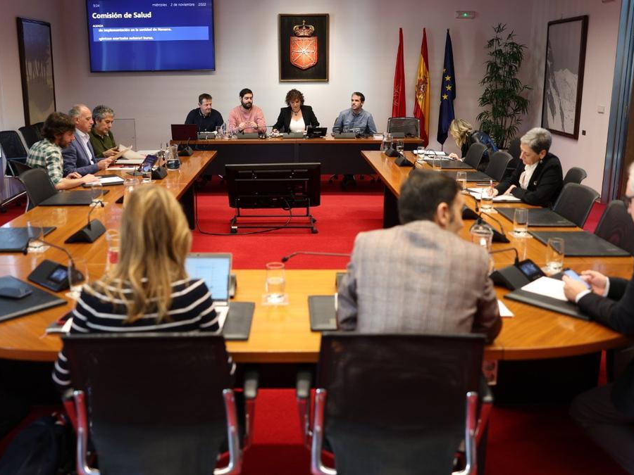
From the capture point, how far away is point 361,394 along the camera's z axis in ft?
6.14

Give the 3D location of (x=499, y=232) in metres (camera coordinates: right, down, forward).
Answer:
(0.93, -0.03, 3.49)

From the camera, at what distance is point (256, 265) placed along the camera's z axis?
5.57 metres

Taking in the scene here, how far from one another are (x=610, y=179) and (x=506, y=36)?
3436 mm

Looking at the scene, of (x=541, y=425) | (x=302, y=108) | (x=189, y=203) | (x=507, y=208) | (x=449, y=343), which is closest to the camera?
(x=449, y=343)

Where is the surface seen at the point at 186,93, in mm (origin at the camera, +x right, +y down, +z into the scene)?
(-1999, -2207, 10311)

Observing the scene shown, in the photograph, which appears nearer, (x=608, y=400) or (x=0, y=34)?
(x=608, y=400)

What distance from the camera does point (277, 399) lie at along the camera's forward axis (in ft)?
10.8

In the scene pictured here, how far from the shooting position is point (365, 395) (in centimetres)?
187

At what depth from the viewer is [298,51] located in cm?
1016

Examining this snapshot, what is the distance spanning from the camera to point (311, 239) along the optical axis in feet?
21.0

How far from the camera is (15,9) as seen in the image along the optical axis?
8.12 metres

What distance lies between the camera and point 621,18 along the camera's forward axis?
24.7 ft

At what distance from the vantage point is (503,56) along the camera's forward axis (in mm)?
10001

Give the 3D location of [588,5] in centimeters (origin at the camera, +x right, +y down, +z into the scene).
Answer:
(333, -285, 844)

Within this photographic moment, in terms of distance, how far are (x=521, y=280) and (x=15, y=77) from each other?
7178 mm

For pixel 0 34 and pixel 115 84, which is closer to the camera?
pixel 0 34

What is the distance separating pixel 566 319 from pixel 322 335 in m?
1.08

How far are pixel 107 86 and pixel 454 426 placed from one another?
9.49 metres

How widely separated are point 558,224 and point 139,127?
797 centimetres

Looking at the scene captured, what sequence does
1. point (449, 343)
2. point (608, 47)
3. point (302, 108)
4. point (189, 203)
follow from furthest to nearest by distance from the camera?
point (302, 108) > point (608, 47) > point (189, 203) > point (449, 343)

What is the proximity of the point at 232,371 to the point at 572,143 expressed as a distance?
316 inches

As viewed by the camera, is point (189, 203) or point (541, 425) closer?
point (541, 425)
